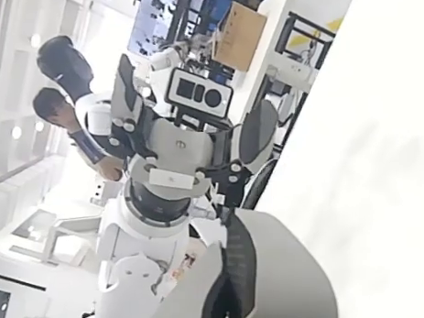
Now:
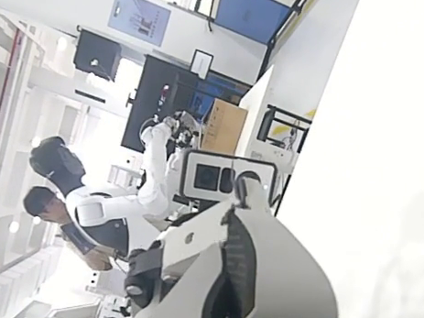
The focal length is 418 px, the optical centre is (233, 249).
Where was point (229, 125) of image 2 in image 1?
[246, 33]
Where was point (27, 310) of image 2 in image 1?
[32, 218]
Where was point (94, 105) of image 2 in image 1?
[98, 0]
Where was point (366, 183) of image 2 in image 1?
[386, 104]
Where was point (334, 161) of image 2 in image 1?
[357, 80]
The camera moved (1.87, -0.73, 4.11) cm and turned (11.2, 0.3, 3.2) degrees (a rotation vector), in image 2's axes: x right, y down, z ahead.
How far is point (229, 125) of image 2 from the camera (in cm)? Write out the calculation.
In image 1: (246, 33)
Lens distortion: small
With the camera's turn undone = (246, 33) rotated by (-11.2, -0.3, -3.2) degrees = (234, 128)
Shift in x = 234 - 229 = 5 px, too small to triangulate
Depth by eye ~ 182.9 cm
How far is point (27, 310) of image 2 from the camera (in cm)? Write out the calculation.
In image 1: (32, 218)
Lens distortion: too large to triangulate
Depth by eye ~ 583.4 cm
